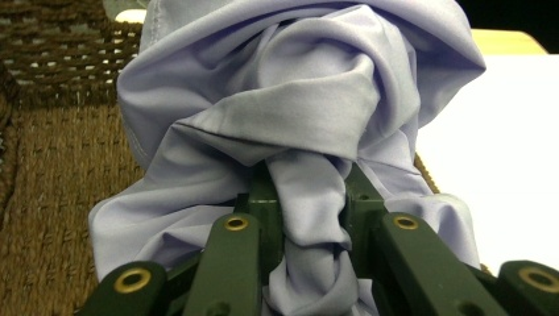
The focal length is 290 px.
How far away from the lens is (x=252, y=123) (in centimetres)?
8.1

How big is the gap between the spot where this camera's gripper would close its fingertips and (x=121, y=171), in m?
0.179

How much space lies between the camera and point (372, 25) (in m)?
0.080

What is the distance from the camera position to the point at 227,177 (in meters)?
0.097

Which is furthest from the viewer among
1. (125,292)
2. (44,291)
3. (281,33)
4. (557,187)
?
(557,187)

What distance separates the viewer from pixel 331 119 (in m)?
0.075

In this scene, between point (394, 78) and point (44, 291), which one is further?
point (44, 291)

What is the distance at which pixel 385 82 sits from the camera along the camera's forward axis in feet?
0.265

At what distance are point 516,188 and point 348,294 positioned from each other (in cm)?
37.1

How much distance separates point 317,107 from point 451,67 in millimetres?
57

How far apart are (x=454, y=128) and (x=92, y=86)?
41.1 cm

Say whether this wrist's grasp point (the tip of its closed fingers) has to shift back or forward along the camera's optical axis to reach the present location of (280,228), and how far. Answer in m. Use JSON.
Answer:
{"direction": "back", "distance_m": 0.032}

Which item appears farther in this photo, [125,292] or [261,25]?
[261,25]

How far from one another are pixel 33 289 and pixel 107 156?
10.1cm

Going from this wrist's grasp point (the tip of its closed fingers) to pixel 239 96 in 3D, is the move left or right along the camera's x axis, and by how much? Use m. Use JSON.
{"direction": "left", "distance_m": 0.022}

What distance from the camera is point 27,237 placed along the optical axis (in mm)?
194

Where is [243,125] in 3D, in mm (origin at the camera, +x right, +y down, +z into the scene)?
(-10, -9, 83)

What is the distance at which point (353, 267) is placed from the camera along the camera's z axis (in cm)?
8.0

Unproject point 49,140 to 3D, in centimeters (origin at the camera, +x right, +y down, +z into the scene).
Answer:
(-18.6, -1.4, 23.0)

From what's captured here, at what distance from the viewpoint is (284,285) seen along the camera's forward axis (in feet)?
0.260

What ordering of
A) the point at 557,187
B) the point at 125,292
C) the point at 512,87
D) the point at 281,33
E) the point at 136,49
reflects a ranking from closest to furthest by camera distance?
1. the point at 125,292
2. the point at 281,33
3. the point at 136,49
4. the point at 557,187
5. the point at 512,87

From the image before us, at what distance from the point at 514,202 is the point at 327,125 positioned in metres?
0.364

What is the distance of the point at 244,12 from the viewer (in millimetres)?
81

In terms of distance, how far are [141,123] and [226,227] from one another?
0.051 m

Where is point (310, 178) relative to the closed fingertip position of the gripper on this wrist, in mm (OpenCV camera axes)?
(-2, -1, -32)

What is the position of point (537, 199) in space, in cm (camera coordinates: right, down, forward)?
(30.7, 5.0, 33.6)

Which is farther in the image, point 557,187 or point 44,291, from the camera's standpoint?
point 557,187
